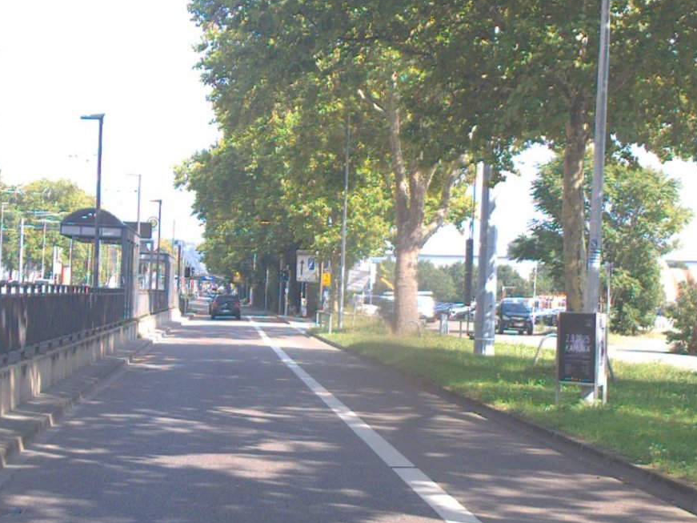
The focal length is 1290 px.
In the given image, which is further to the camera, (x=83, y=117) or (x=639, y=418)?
(x=83, y=117)

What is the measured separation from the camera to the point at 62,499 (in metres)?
9.52

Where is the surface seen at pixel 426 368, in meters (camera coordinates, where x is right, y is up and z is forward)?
(1.42, -1.85, 23.72)

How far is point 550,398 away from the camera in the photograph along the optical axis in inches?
673

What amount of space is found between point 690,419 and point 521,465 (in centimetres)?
379

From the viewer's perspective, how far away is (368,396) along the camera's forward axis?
19.3 meters

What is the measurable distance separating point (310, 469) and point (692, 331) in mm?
32733

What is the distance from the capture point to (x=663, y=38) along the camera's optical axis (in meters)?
25.0

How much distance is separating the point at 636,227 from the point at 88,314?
4831cm

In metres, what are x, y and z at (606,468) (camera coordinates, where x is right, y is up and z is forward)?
(2.33, -1.79, 11.90)

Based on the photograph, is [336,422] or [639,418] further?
[336,422]

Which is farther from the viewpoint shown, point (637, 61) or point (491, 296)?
point (491, 296)

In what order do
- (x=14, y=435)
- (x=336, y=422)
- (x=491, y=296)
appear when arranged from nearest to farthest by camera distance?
(x=14, y=435), (x=336, y=422), (x=491, y=296)

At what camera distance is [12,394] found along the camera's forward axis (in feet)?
48.3

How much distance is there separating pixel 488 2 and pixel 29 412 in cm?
1279

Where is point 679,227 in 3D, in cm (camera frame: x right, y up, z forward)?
(1657, 163, 6639)

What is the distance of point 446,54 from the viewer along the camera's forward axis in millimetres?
26418

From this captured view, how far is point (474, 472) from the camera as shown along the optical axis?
1140cm

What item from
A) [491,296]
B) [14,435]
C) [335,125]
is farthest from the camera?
[335,125]

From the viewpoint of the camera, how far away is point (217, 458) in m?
12.1

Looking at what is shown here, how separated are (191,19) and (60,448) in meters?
38.3

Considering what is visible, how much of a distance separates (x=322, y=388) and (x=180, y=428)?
6.40 metres

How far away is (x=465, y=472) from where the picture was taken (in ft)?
37.5
